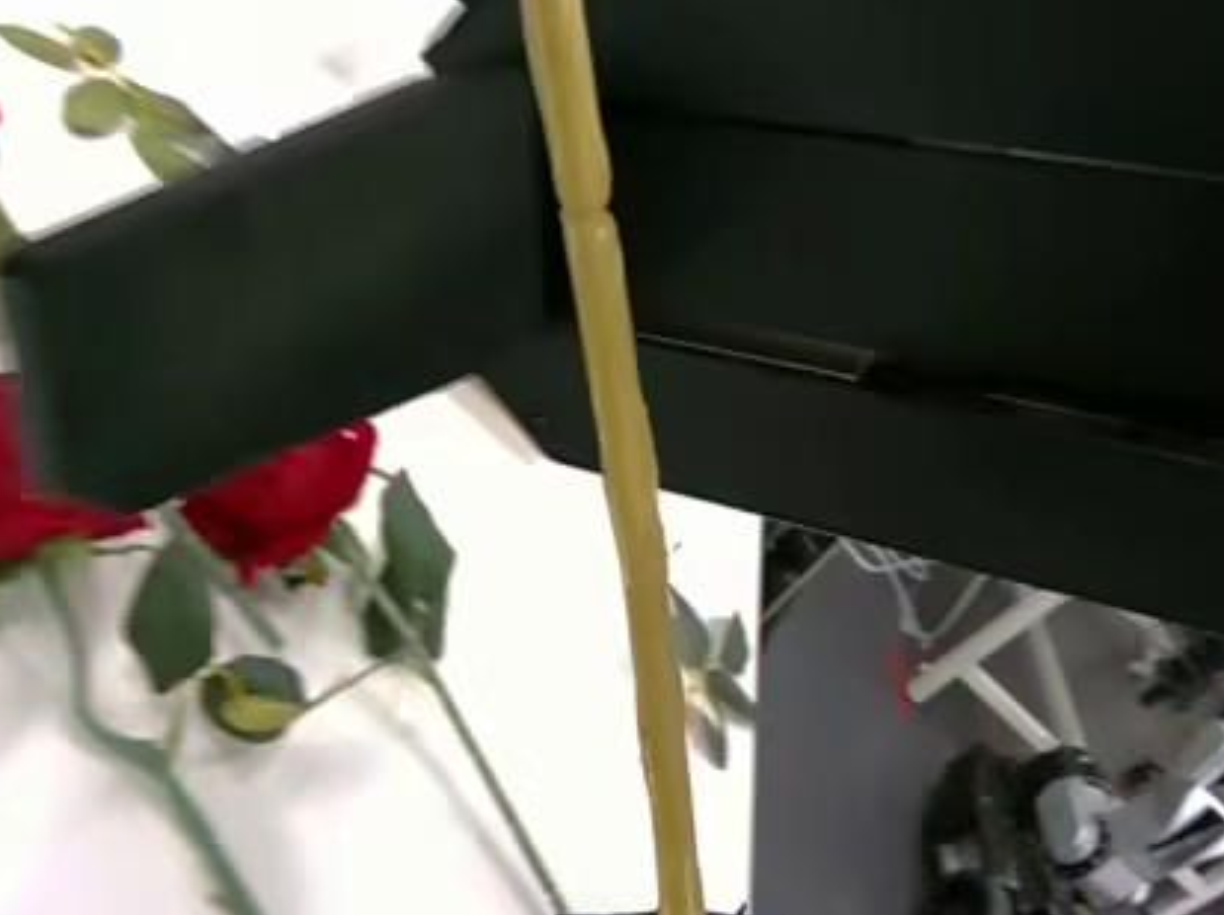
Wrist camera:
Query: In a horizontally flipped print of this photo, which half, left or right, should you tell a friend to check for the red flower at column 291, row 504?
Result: Right
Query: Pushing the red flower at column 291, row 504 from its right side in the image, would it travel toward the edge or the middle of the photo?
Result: The edge
